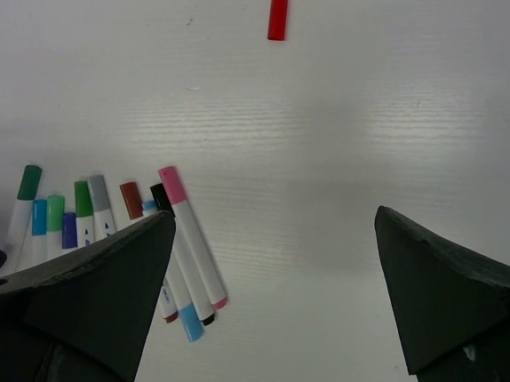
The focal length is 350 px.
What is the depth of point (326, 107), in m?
0.26
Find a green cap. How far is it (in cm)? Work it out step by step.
Location: (32, 172)
Edges: (25, 200), (34, 165)
Size in the image = sqrt((34 - 25)^2 + (200 - 165)^2) = 36 px
Actual size ≈ 3.2 cm
Depth = focal length * actual size / size in the image = 350 * 3.2 / 36 = 31.1 cm
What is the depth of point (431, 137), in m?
0.25
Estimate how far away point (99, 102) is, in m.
0.29
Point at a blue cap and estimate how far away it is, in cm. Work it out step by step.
Location: (40, 204)
Edges: (39, 200), (39, 234)
Size in the image = 234 - 200 = 34 px
Actual size ≈ 3.1 cm
Depth = focal length * actual size / size in the image = 350 * 3.1 / 34 = 31.9 cm
